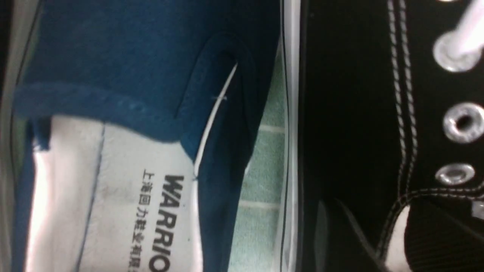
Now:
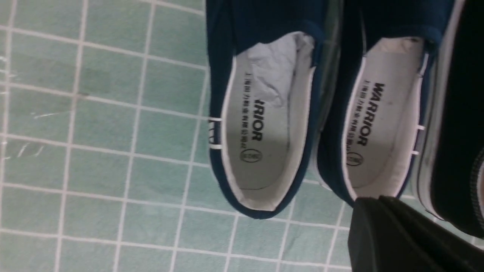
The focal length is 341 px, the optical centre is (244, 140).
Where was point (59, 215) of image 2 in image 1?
out of view
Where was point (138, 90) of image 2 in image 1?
out of view
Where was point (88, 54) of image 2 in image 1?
out of view
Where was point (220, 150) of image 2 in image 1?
out of view
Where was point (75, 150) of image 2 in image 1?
out of view
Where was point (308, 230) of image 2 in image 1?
out of view
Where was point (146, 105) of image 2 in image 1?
out of view
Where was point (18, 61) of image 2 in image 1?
out of view
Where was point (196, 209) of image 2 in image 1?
out of view
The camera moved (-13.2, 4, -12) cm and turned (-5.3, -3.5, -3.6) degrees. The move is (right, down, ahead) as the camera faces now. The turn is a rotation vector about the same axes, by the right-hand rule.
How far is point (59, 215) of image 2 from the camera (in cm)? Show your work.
Match in image 1: out of view, so can't triangulate
Depth ≈ 28.7 cm
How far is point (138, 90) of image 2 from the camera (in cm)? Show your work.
Match in image 1: out of view, so can't triangulate
Depth ≈ 27.5 cm
